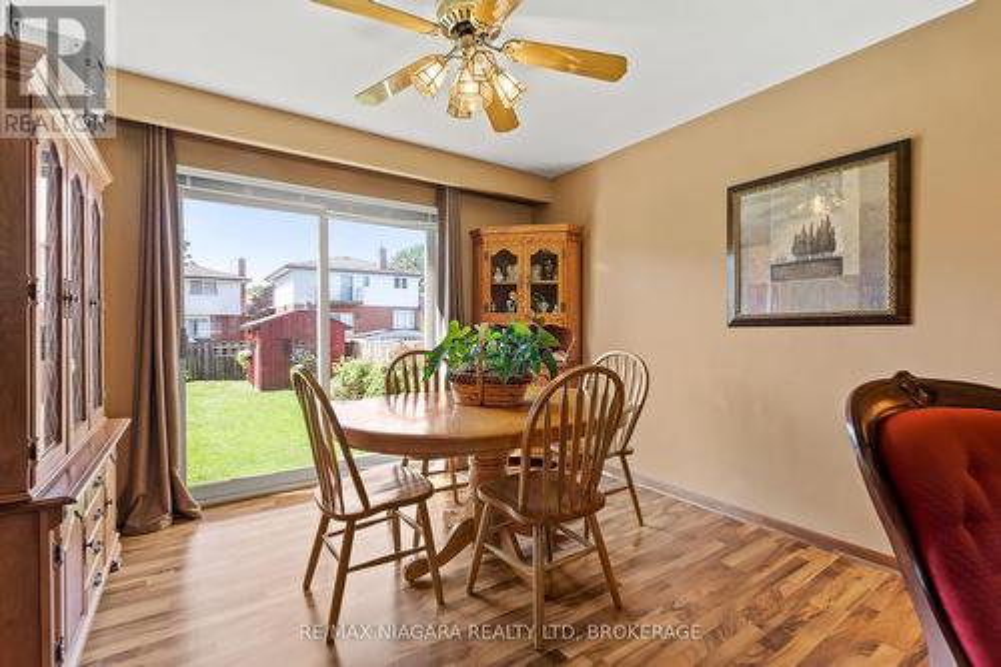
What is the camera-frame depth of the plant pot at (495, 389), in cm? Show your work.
Opposite edges: (451, 387), (526, 393)
Real span parallel to the image plane ≈ 35.1 cm
Span in the image = √((526 − 451)² + (393 − 387)²) = 75 px
Focal length ≈ 470 px
Depth = focal length × real span / span in the image = 470 × 35.1 / 75 = 220.0 cm
